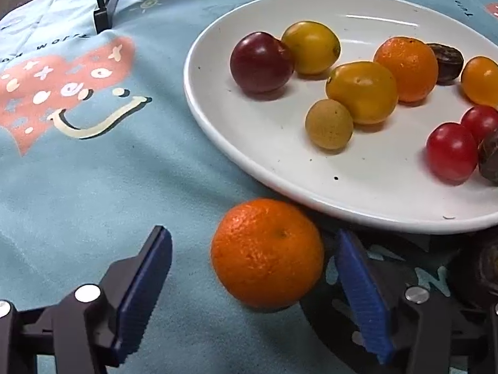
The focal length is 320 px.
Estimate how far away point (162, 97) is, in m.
0.222
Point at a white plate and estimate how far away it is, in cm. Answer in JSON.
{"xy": [378, 182], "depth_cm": 15.5}
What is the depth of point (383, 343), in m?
0.064
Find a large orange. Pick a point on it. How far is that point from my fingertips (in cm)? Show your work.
Where the fingertips would meet: pixel (251, 231), depth ≈ 13.1 cm
Large orange: pixel (267, 251), depth ≈ 10.9 cm
Ahead = object depth - fingertip depth = 10.9 - 13.1 = -2.2 cm
Right of the fingertips ≈ 0.6 cm
Down from the fingertips ≈ 0.2 cm
Total distance = √(ahead² + right² + down²) = √((-2.2)² + 0.6² + 0.2²) = 2.3 cm
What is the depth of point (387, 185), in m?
0.153
